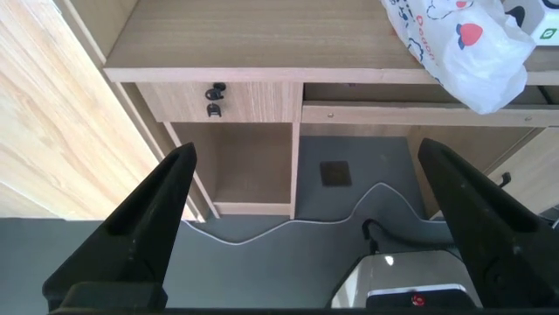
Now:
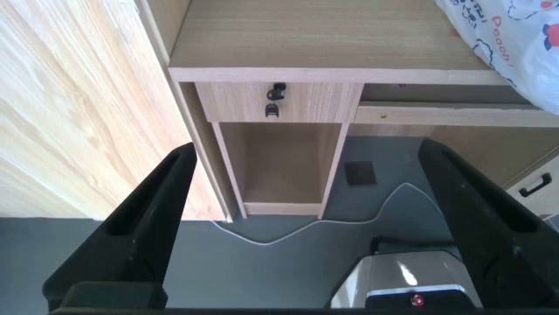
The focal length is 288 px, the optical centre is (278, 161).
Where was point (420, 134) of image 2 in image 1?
[397, 134]
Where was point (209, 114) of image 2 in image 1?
[156, 114]
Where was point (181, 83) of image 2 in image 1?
[123, 84]
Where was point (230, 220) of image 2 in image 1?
[202, 220]
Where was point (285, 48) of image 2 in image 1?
[221, 48]
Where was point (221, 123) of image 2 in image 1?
[173, 123]
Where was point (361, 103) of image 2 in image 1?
[304, 103]
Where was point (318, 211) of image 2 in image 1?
[289, 211]
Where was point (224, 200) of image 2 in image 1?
[193, 200]
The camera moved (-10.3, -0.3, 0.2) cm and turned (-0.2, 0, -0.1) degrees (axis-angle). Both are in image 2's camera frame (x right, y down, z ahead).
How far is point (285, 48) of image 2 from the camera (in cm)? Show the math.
Match in image 1: (221, 48)
Lens distortion: small
Without the rotation = (221, 48) rotated by (0.2, 0, 0.1) degrees = (221, 47)
Shift in x = 221 - 285 = -64 px
Pixels from centre = 221 - 278 = -57 px
Depth = (focal length * move right - pixels from centre * move ahead) / shift = (288 * (-10.3) - (-57) * 0.2) / (-64) = (-2966.4 - (-11.4)) / (-64) = -2955 / (-64) = 46.2 cm
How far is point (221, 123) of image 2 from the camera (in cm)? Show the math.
Match in image 1: (173, 123)
Lens distortion: small
Without the rotation = (173, 123) rotated by (0.2, 0, 0.1) degrees = (173, 122)
Shift in x = 173 - 221 = -48 px
Pixels from centre = 173 - 278 = -105 px
Depth = (focal length * move right - pixels from centre * move ahead) / shift = (288 * (-10.3) - (-105) * 0.2) / (-48) = (-2966.4 - (-21)) / (-48) = -2945.4 / (-48) = 61.4 cm
